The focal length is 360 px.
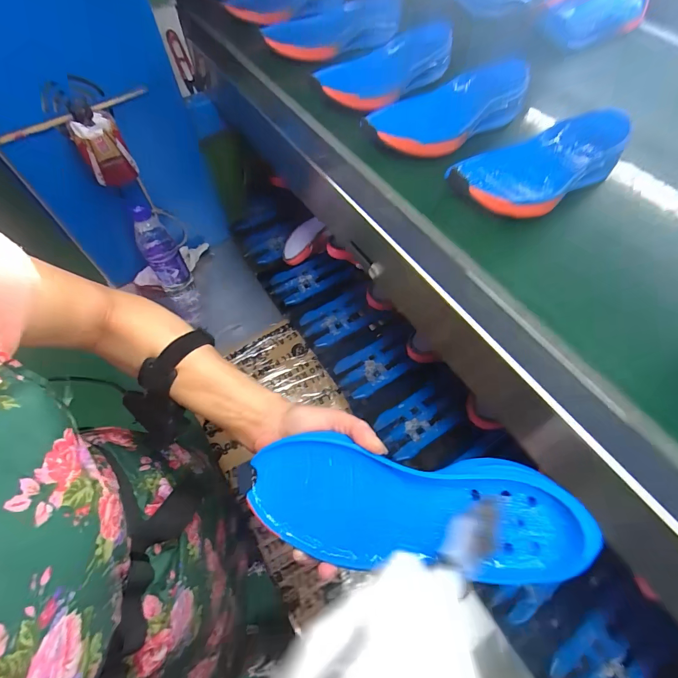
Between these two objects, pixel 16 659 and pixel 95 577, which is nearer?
pixel 16 659

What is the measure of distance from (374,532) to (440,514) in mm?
53

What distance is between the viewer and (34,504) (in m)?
0.182

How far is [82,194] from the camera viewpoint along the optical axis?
2.061 ft

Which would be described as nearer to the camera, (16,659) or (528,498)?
(16,659)

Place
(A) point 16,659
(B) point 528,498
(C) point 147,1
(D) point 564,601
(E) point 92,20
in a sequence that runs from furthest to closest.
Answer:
1. (D) point 564,601
2. (E) point 92,20
3. (C) point 147,1
4. (B) point 528,498
5. (A) point 16,659

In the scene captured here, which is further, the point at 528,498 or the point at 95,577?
the point at 528,498

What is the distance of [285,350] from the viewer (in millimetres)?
717

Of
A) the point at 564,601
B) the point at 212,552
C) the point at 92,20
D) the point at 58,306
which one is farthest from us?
the point at 564,601

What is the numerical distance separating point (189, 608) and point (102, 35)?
912 mm

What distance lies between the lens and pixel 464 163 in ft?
1.265

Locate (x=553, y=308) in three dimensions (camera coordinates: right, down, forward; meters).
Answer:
(0.205, -0.029, 0.344)

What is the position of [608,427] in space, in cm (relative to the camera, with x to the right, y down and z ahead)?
(20.7, 6.8, 27.6)

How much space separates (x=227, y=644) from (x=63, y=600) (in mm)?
590

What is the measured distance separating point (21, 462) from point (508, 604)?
0.644 m

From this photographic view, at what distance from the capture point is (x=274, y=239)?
892 mm

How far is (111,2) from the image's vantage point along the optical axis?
23.57 inches

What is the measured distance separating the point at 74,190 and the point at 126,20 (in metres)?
0.303

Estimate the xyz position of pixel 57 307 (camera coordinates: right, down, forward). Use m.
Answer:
(-0.239, -0.026, 0.306)

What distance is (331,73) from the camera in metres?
0.483

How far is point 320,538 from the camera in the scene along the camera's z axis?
0.281 meters

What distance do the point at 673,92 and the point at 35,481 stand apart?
108.3 cm

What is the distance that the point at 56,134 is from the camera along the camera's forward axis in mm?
546
